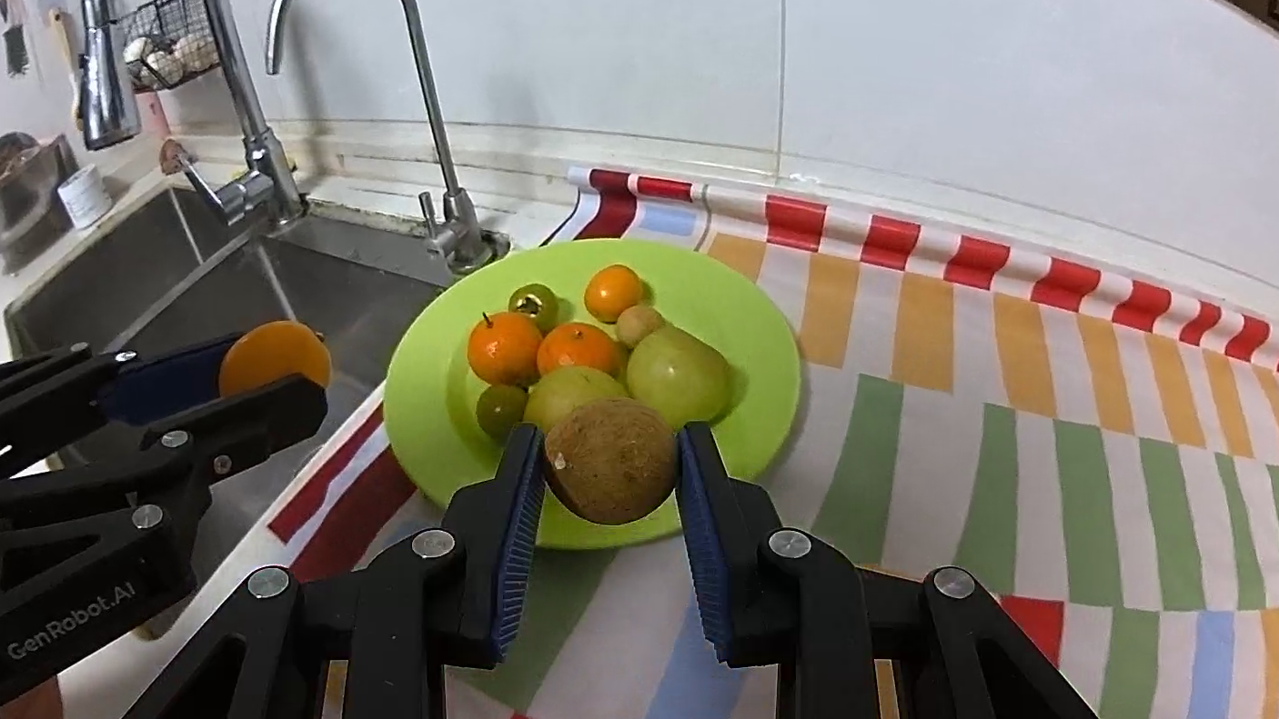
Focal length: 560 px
Q1. So if the orange at (502, 344) were to go to where the brownish-yellow round fruit at (609, 455) is, what's that move in the camera's left/right, up/down and forward/back?
A1. right 2.1 inches, then down 0.1 inches, then back 6.9 inches

Q2. Given the location of the orange at (502, 344), what camera-frame translation (left/right, up/down, forward/back) would bring the green plate at (431, 390) to it?
A2. right 1.6 inches, then up 1.0 inches, then back 0.3 inches

Q3. Is a gripper opening of 0.4 inches wide enough to fit around the brownish-yellow round fruit at (609, 455)?
A3. no

